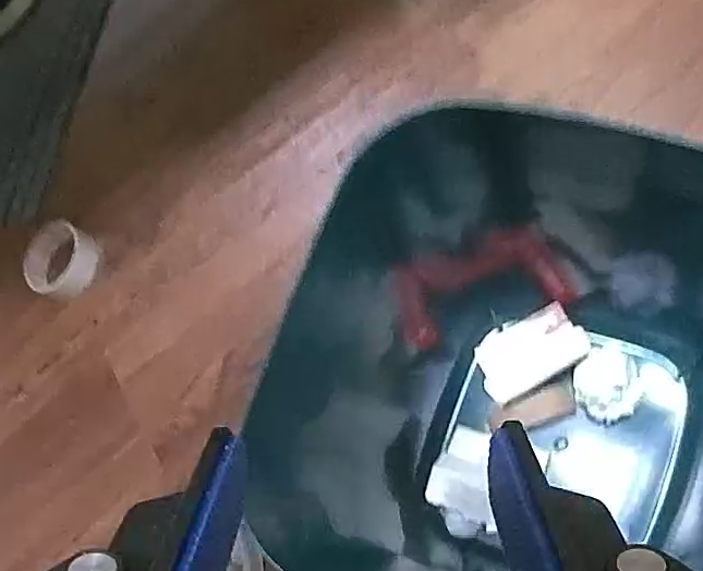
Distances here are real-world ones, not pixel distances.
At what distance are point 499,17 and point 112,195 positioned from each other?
472 millimetres

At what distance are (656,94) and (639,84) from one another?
0.02m

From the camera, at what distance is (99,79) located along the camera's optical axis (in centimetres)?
81.5

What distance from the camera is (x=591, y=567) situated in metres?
0.08

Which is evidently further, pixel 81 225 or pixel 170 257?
pixel 81 225

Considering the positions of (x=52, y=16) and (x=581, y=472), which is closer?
(x=581, y=472)

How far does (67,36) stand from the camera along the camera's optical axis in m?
0.88

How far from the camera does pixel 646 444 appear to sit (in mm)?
463

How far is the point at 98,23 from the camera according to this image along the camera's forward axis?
0.86 m

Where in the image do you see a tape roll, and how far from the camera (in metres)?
(60, 257), 0.726 metres

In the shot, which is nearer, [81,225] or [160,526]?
[160,526]

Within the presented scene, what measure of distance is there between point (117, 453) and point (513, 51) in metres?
0.56

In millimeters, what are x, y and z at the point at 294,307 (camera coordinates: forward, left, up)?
(289, 24, -10)

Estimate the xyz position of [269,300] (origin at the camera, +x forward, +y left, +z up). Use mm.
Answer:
(624, 76, -14)

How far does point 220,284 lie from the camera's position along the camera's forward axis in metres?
0.65

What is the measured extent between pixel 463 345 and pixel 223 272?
258 mm

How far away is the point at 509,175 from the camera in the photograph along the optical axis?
0.34 metres

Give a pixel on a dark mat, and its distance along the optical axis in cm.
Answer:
[19,107], 85.7 cm

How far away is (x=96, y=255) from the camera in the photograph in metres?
0.70
